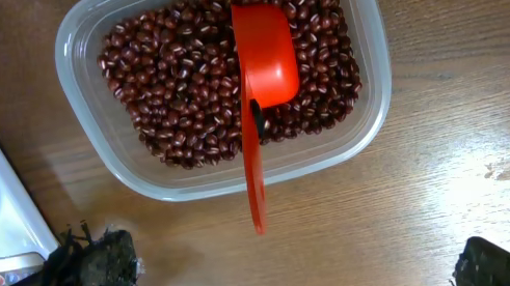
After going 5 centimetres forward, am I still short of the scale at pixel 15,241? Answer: Yes
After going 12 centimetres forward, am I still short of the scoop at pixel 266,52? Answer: No
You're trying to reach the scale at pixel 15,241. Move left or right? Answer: Left
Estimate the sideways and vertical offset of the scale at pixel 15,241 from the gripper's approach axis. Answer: 23.5 centimetres to the left; 12.7 centimetres down
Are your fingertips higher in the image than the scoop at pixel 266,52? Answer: No
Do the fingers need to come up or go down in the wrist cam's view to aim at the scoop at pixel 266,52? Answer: Up
